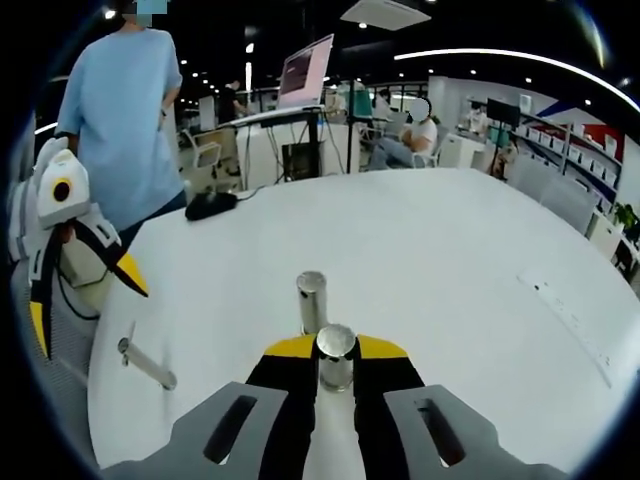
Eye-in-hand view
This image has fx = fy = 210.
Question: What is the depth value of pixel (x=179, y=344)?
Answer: roughly 5.6 inches

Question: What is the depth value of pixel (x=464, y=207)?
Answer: roughly 15.0 inches

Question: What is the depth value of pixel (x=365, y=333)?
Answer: roughly 6.6 inches

